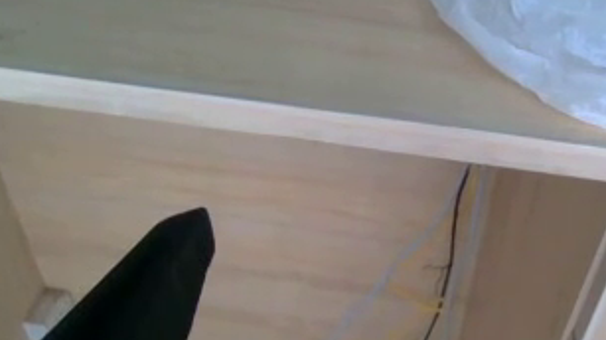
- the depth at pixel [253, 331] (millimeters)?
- 1150 millimeters
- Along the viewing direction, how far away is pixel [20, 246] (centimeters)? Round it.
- 110 centimeters
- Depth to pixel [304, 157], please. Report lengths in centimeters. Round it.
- 90 centimeters
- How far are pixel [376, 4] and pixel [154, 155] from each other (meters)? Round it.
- 0.62 meters
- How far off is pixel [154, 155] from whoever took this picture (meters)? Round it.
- 0.96 meters
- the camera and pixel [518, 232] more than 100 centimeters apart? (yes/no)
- no
